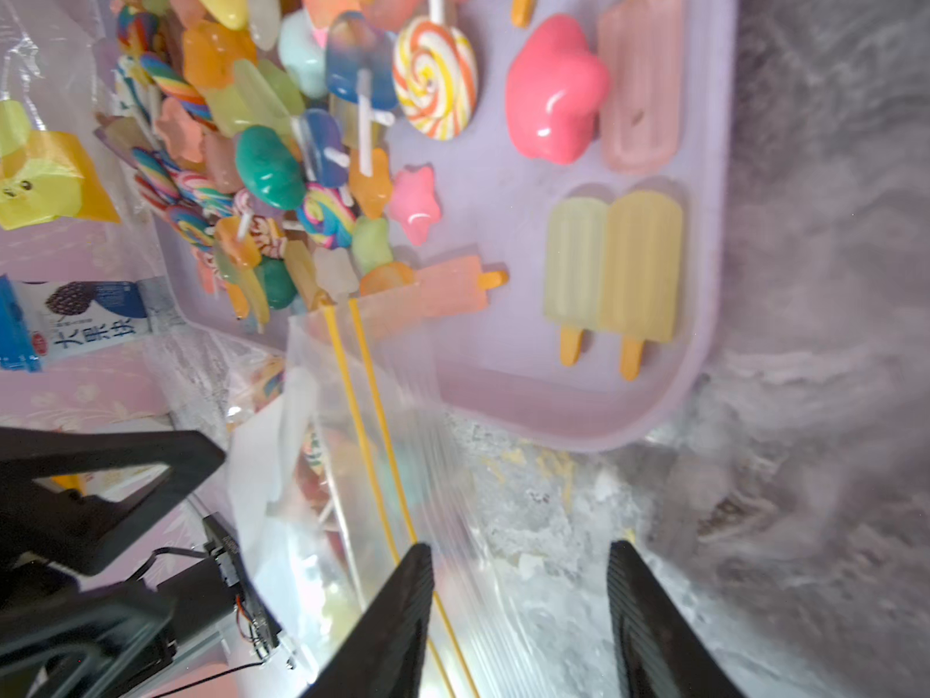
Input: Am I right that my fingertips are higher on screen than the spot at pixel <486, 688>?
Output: yes
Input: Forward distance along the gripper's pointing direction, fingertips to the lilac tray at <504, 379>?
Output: 1.4 inches
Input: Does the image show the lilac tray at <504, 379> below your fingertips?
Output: no
